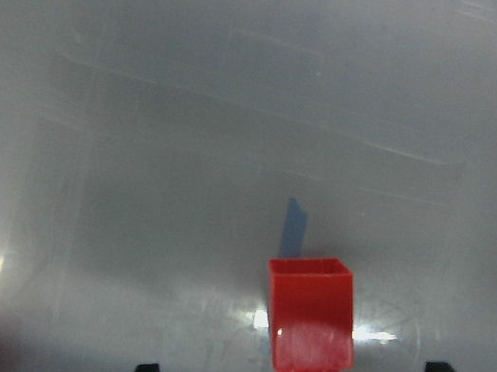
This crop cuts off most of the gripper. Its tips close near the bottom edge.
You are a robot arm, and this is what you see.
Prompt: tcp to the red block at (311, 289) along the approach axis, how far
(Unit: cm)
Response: 0.9 cm

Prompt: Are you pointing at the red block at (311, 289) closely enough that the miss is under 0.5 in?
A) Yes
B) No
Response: B)

